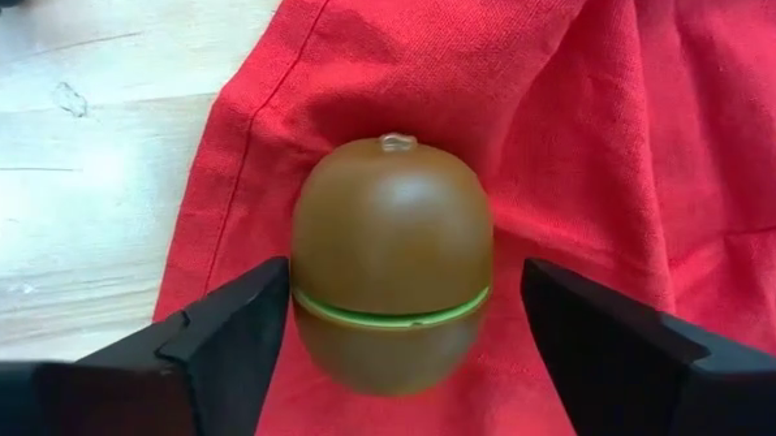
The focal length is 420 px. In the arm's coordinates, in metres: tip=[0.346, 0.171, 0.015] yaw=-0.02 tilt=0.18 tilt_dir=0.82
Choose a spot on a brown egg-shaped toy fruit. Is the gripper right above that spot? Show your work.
Brown egg-shaped toy fruit: pixel (392, 254)
Going straight down, the gripper lands at: (415, 279)
Error right in the image ≈ -0.009 m
Error up in the image ≈ 0.013 m
Image right, in the arm's axes = (cos(yaw), sin(yaw)) = (cos(-0.02), sin(-0.02)) = (1.000, -0.020)
Image up, in the arm's axes = (-sin(yaw), cos(yaw)) = (0.020, 1.000)
Move = error right × image right + error up × image up = -0.009 × (1.000, -0.020) + 0.013 × (0.020, 1.000) = (-0.009, 0.013) m
Goal = tip + move = (0.346, 0.171) + (-0.009, 0.013) = (0.337, 0.184) m
Distance to move = √((-0.009)² + 0.013²) = 0.016 m
Lined up (within 0.02 m)? 0.016 < 0.02, so yes
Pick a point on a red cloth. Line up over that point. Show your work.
Red cloth: pixel (595, 78)
Going straight down, the gripper lands at: (415, 279)
Error right in the image ≈ 0.050 m
Error up in the image ≈ 0.052 m
Image right, in the arm's axes = (cos(yaw), sin(yaw)) = (cos(-0.02), sin(-0.02)) = (1.000, -0.020)
Image up, in the arm's axes = (-sin(yaw), cos(yaw)) = (0.020, 1.000)
Move = error right × image right + error up × image up = 0.050 × (1.000, -0.020) + 0.052 × (0.020, 1.000) = (0.051, 0.051) m
Goal = tip + move = (0.346, 0.171) + (0.051, 0.051) = (0.397, 0.222) m
Distance to move = √(0.051² + 0.051²) = 0.072 m
Already lined up (within 0.02 m)? 0.072 ≥ 0.02, so no
